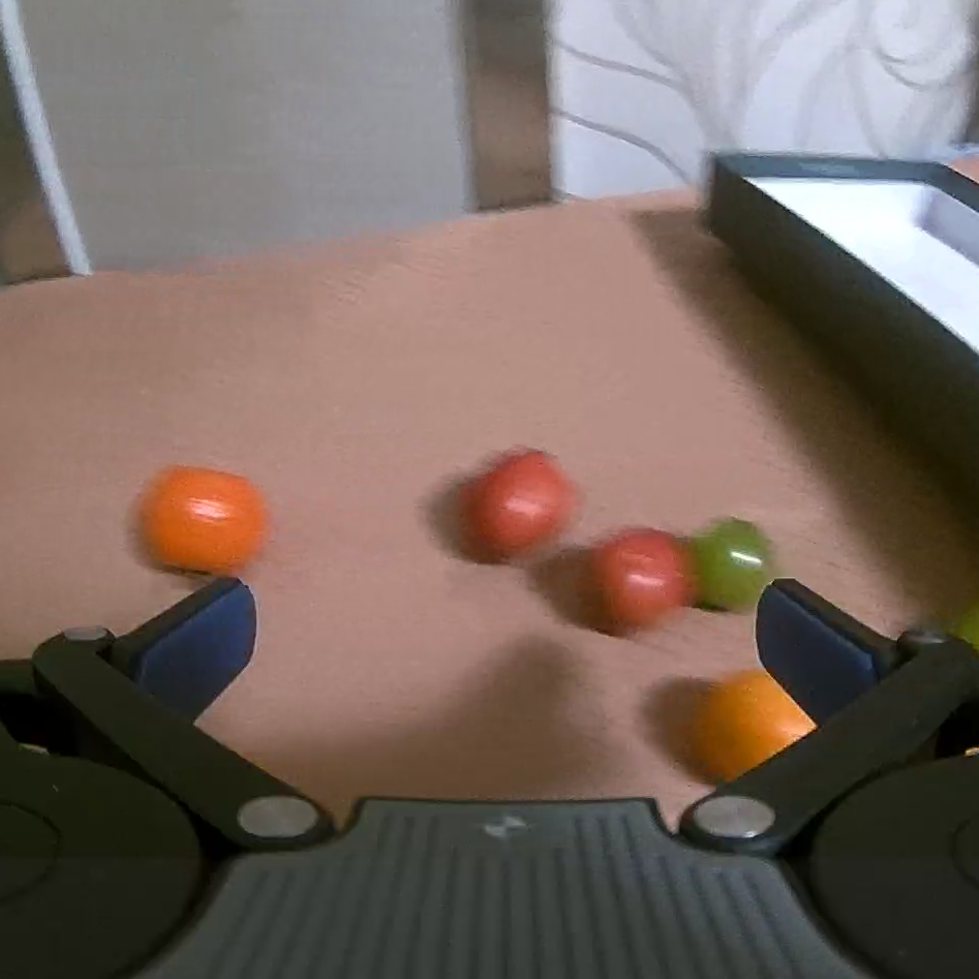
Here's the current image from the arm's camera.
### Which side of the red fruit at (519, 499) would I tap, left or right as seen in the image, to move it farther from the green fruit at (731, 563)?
right

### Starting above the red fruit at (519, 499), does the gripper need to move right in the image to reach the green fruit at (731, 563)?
yes

